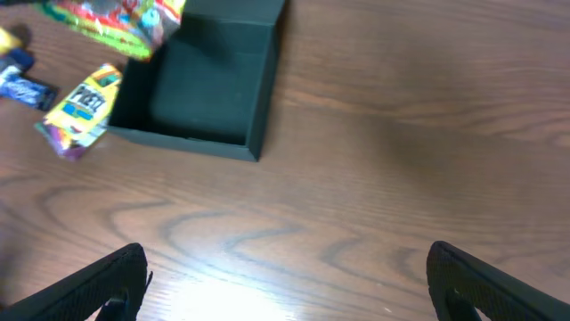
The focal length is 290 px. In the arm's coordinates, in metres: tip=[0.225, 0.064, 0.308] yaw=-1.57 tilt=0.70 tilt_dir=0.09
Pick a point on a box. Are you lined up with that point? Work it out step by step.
Box: pixel (192, 101)
Going straight down, the gripper lands at: (299, 245)
Gap right in the picture ≈ -0.170 m
Gap up in the picture ≈ 0.222 m
Picture right, in the arm's axes = (cos(yaw), sin(yaw)) = (cos(-1.57), sin(-1.57)) = (0.001, -1.000)
Picture up, in the arm's axes = (-sin(yaw), cos(yaw)) = (1.000, 0.001)
Move = gap right · picture right + gap up · picture up = -0.170 · (0.001, -1.000) + 0.222 · (1.000, 0.001) = (0.222, 0.170) m
New position = tip + move = (0.225, 0.064) + (0.222, 0.170) = (0.447, 0.234) m
Distance to move = √(0.222² + 0.170²) = 0.280 m
Lined up (within 0.02 m)? 0.280 ≥ 0.02, so no
